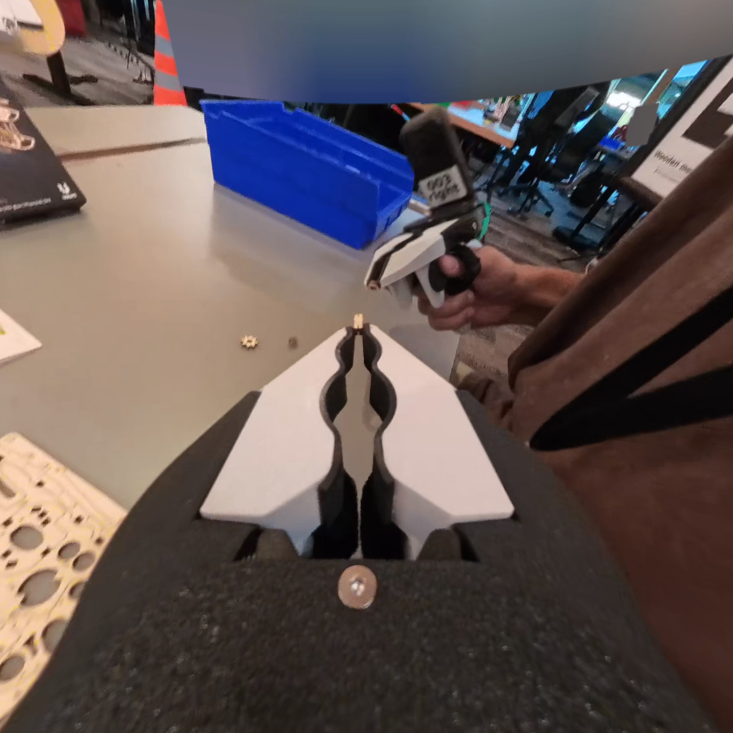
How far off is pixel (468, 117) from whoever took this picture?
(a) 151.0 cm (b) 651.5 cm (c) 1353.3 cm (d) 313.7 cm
a
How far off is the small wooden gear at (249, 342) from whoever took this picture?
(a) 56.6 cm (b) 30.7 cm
b
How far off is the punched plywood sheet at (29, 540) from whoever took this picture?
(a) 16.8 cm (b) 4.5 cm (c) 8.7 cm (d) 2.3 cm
a
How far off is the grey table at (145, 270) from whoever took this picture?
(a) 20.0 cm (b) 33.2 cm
b
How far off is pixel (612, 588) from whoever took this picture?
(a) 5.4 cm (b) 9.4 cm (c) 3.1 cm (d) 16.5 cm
a
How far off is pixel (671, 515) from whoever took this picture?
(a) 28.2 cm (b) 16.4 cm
b
